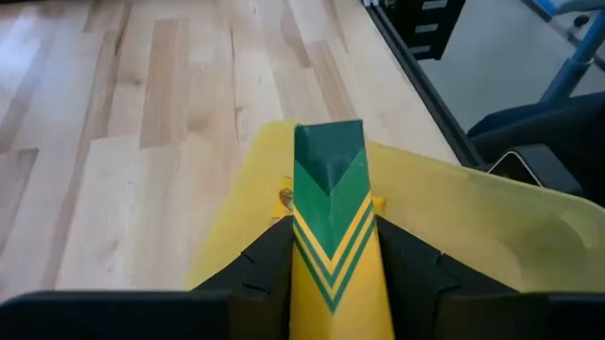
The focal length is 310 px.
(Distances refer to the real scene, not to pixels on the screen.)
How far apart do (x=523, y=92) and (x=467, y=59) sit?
342mm

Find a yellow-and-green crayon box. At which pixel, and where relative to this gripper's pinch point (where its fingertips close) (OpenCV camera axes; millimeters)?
[328, 212], offset (-3, -8, -22)

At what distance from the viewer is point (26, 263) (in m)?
0.21

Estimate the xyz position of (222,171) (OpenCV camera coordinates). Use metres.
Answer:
(-0.070, -0.001, 0.260)

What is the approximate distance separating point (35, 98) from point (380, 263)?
0.39 metres

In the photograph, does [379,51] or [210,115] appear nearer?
[210,115]

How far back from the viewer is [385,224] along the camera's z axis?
0.317 feet

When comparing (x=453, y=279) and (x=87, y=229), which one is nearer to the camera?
(x=453, y=279)

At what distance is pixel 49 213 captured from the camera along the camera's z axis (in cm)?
23.7

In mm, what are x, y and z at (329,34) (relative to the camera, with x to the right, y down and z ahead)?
(30, -170, 374)

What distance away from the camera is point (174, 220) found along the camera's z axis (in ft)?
0.77

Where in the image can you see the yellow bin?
[473, 227]

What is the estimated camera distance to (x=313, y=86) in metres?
0.32

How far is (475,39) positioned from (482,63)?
0.26 meters

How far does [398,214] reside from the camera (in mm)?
213

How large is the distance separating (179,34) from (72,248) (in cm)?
27.5

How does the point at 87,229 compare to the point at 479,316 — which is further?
the point at 87,229

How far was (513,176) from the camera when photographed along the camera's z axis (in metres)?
0.21

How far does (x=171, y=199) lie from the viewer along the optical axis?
0.24 meters
